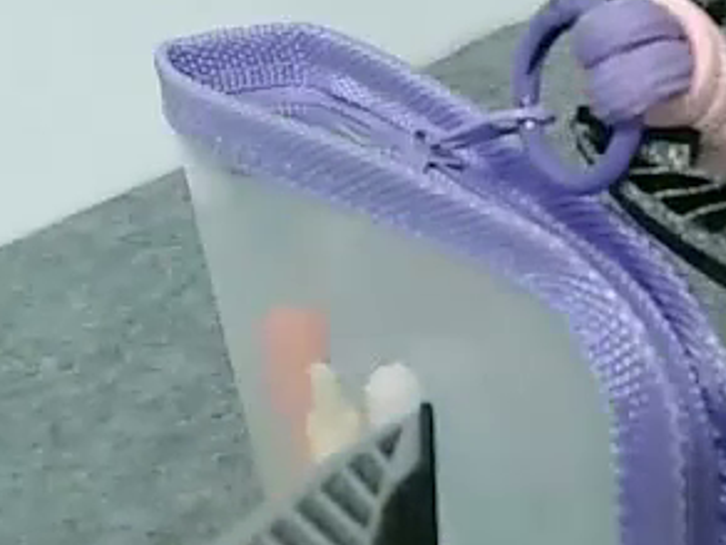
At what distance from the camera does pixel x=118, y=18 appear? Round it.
Approximately 53cm.
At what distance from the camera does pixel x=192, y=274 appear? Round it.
Approximately 50cm.
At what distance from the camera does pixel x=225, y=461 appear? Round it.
Approximately 41cm.
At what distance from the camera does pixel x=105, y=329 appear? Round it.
Approximately 48cm.
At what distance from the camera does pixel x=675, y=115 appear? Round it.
Approximately 13cm.
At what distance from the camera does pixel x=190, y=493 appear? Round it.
Approximately 41cm.
